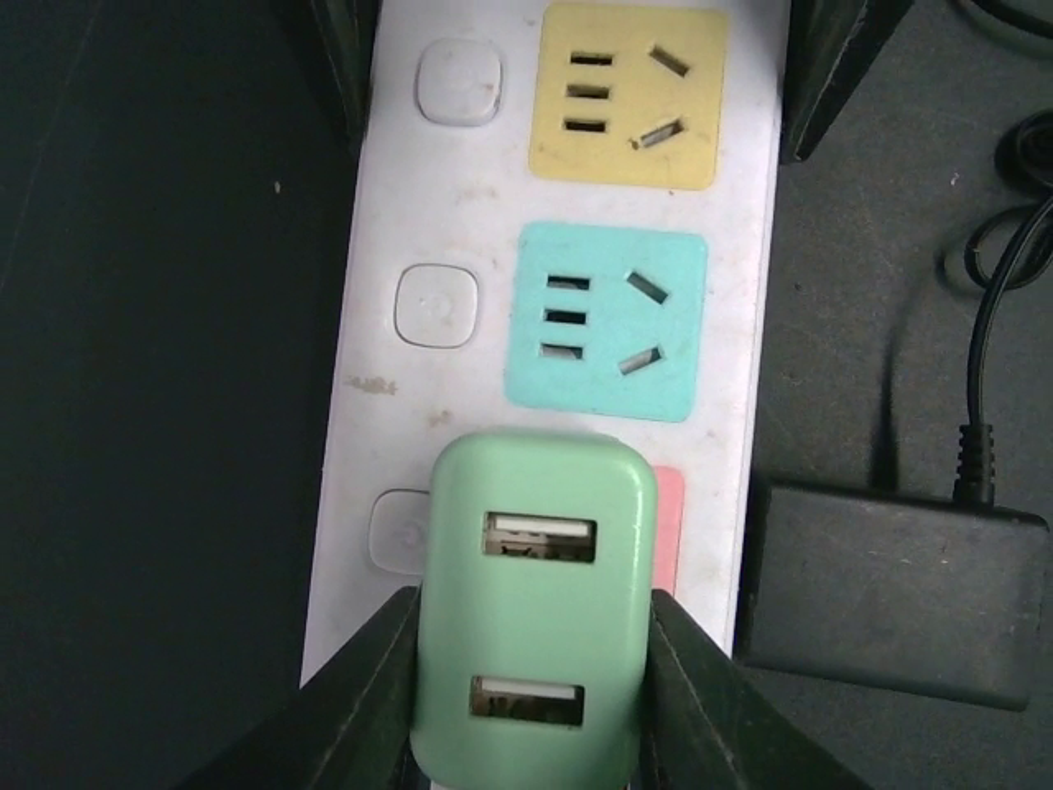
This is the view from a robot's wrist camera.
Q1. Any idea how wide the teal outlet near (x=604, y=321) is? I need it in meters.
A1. about 0.033 meters

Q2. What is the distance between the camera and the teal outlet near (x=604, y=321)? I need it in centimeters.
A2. about 11.4 centimeters

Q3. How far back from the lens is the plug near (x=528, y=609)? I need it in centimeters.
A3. about 7.9 centimeters

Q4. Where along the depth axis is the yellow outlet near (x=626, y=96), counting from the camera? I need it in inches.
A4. about 4.6 inches

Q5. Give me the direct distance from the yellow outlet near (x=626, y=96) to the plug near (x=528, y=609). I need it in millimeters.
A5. about 90 millimeters

